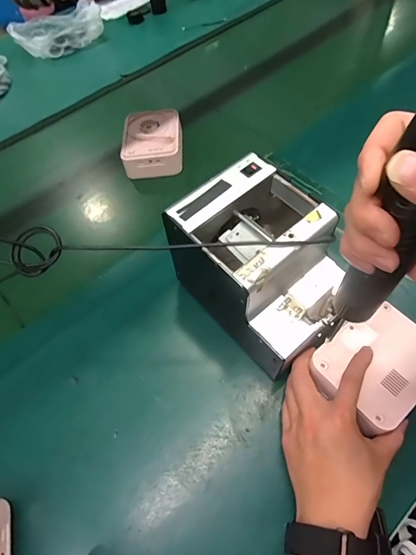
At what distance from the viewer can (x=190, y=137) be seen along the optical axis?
785 millimetres

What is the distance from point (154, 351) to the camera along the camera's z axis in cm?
44.7

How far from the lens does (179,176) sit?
2.049 feet

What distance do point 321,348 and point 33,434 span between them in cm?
32.4

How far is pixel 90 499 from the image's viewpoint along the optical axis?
355mm

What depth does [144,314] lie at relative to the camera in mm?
478

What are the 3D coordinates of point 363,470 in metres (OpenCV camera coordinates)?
(0.129, 0.161, 0.287)

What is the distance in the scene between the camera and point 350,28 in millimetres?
875

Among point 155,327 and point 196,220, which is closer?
point 196,220

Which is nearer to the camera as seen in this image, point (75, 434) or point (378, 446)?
point (378, 446)

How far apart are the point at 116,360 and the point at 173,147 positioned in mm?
355

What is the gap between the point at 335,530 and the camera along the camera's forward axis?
26.8 cm

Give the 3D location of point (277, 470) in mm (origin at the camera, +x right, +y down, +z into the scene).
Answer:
(72, 200, 359)

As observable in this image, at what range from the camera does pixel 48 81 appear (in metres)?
0.822

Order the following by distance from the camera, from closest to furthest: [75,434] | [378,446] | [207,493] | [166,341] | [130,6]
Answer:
1. [378,446]
2. [207,493]
3. [75,434]
4. [166,341]
5. [130,6]

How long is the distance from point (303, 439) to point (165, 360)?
19.1 centimetres

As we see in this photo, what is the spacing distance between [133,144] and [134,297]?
27.2 cm

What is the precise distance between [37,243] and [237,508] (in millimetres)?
454

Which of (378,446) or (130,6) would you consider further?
(130,6)

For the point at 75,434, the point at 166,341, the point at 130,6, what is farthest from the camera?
the point at 130,6

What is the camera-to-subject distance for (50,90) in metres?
0.806

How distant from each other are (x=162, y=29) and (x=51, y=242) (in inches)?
26.35

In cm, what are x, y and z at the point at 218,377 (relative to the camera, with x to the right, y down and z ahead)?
(1.3, 12.0, 41.5)
